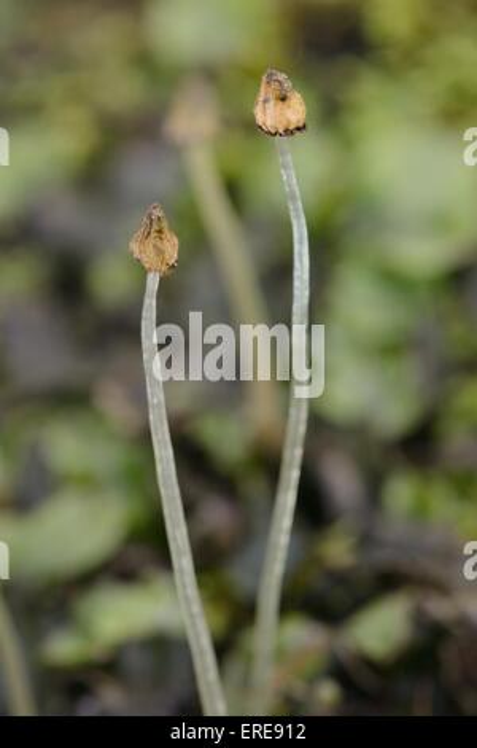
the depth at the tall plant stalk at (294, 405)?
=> 18.9 centimeters
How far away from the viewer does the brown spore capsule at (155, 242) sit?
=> 17.7 centimeters
